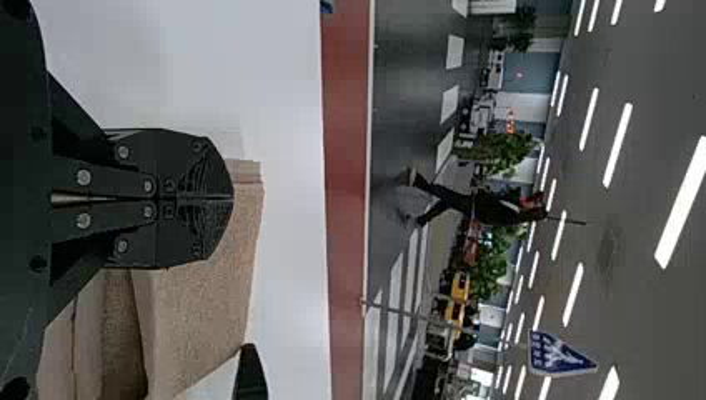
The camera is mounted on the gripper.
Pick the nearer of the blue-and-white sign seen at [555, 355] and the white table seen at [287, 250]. white table
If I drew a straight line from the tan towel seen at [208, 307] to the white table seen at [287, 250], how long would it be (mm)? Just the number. 174
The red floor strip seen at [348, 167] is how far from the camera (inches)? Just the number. 112.7
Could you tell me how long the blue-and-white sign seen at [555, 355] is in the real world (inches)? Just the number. 20.3
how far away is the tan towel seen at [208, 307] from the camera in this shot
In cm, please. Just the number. 30.5
